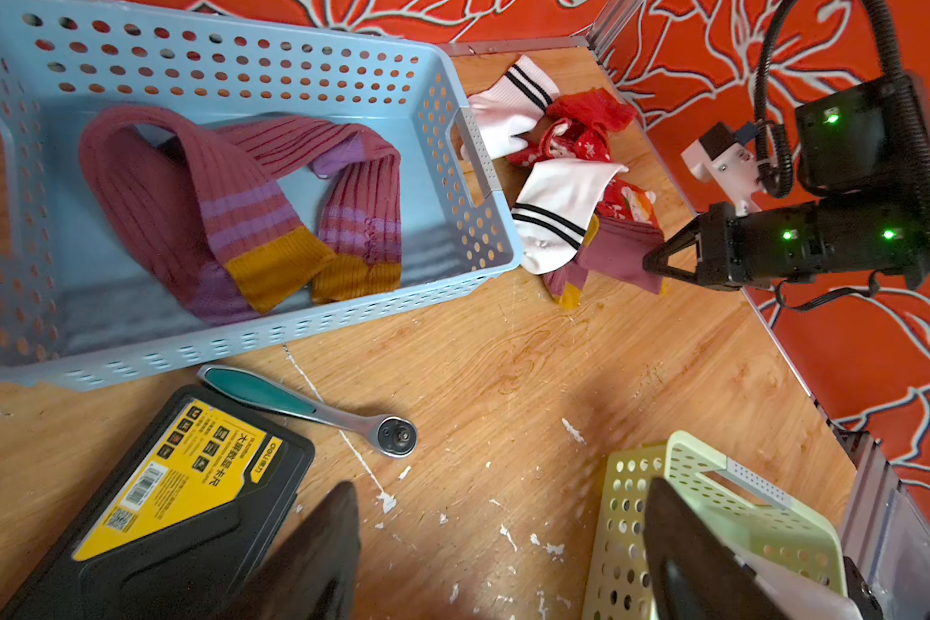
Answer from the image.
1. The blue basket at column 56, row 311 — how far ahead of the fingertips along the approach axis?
About 14 cm along the axis.
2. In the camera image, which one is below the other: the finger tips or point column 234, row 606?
In the camera image, point column 234, row 606 is below the finger tips.
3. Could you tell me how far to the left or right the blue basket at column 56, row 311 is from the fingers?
Approximately 26 cm left.
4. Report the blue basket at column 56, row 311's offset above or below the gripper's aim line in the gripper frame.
Move 4 cm down.
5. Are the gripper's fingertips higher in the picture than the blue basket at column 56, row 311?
No.
